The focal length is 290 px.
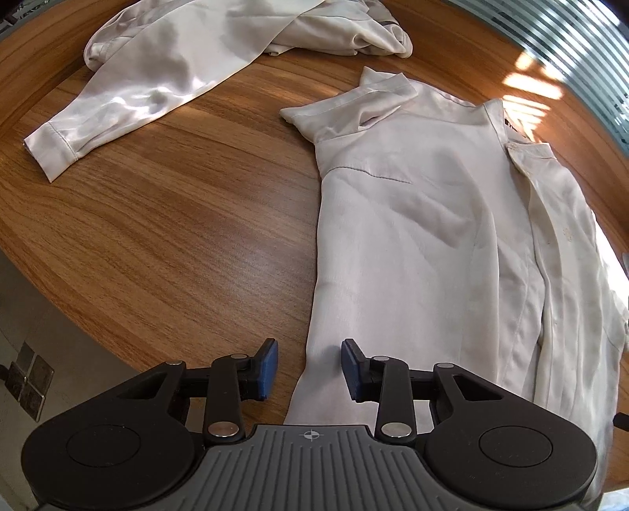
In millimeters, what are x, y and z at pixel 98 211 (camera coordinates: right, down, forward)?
(-158, -44, 174)

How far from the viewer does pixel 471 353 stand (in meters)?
0.189

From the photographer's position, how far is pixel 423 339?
0.616 feet

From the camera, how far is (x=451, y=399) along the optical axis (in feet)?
0.233

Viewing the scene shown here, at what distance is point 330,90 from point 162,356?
30.3cm

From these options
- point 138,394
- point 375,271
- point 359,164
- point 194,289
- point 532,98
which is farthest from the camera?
point 532,98

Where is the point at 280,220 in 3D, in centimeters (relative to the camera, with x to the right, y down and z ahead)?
(-2.2, -3.5, 20.3)

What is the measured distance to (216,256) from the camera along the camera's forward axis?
0.599 ft

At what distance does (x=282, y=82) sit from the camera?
0.276 metres

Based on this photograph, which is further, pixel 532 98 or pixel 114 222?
pixel 532 98

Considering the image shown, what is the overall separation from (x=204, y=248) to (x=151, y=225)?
4.4cm

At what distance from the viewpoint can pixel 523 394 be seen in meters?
0.186

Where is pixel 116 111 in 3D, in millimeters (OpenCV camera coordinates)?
(-185, -152, 205)

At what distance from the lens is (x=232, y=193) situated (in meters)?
0.204

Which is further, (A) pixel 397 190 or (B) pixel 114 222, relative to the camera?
(A) pixel 397 190

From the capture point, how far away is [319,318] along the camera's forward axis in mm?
177

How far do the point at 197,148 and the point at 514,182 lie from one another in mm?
358

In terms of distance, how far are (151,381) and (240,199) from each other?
15.0cm

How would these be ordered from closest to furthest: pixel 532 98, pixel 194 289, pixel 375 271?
pixel 194 289 < pixel 375 271 < pixel 532 98

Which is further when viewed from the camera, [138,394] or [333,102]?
[333,102]

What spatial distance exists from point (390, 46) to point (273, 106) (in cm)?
22.0

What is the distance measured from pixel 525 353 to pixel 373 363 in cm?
19.2

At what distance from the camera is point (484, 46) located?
330mm
